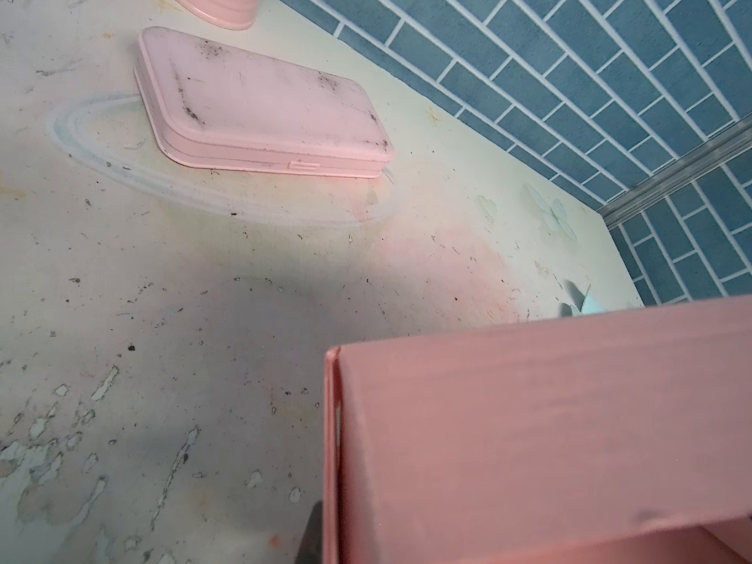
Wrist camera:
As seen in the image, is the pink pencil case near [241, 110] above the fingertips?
Yes.
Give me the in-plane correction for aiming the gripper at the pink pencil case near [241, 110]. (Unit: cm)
Left by 6.4 cm / up by 8.2 cm.
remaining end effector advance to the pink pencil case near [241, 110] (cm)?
22.3 cm.
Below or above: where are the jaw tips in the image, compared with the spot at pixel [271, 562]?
Above.
